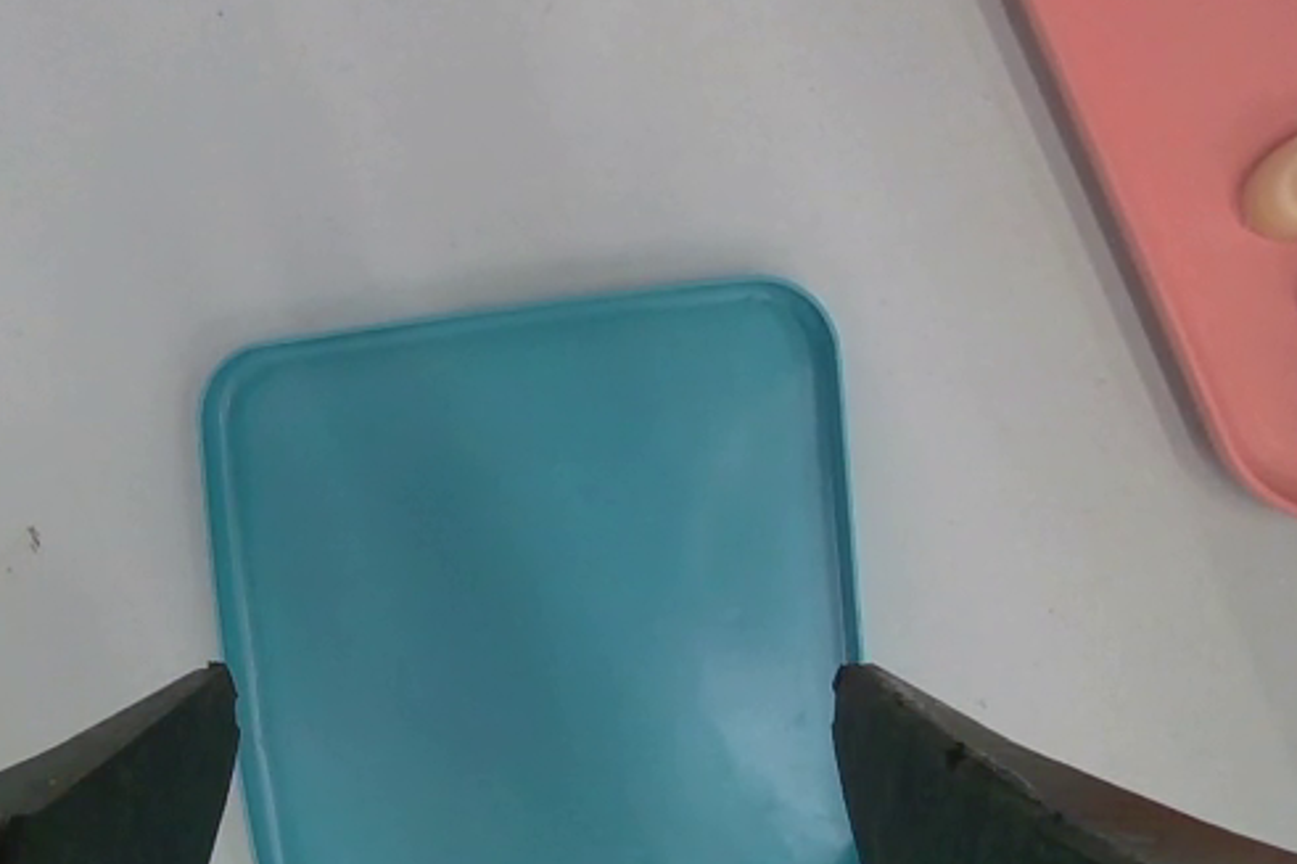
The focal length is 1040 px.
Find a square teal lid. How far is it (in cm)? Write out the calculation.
Position in the image: (529, 548)
Edge pixels: (225, 646), (855, 597)
Span in pixels = sqrt((855 - 225)^2 + (646 - 597)^2) = 632 px
Real span ≈ 18.8 cm
Depth = focal length * real span / span in pixels = 1040 * 18.8 / 632 = 30.9 cm
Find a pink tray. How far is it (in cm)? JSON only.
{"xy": [1200, 40], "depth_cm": 25.9}
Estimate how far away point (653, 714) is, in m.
0.30
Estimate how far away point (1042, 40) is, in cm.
26.5
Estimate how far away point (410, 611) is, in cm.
30.9
